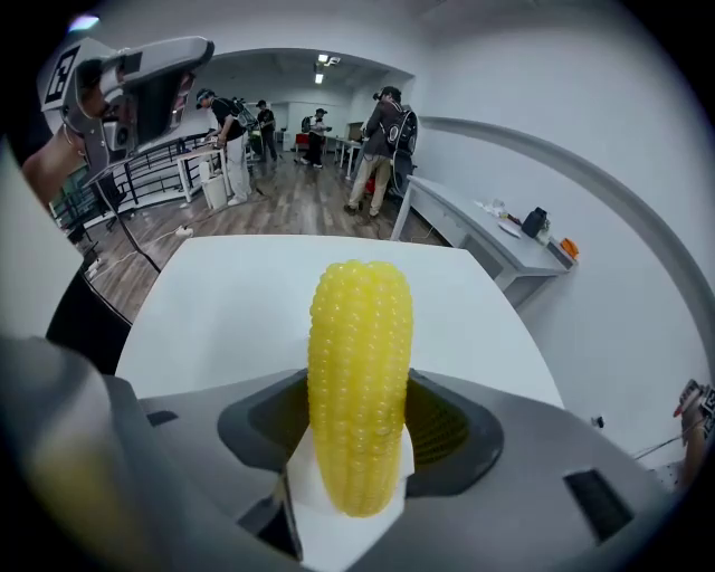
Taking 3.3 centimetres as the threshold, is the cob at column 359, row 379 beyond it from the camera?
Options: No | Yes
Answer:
Yes
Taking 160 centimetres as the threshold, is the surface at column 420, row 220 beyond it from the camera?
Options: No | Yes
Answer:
Yes
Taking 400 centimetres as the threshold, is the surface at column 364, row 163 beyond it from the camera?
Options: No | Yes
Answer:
No
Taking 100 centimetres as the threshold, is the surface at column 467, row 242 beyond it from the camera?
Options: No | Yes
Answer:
Yes
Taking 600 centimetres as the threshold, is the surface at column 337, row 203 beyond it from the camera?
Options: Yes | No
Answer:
No
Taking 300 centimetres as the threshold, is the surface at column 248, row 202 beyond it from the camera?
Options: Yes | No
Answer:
No
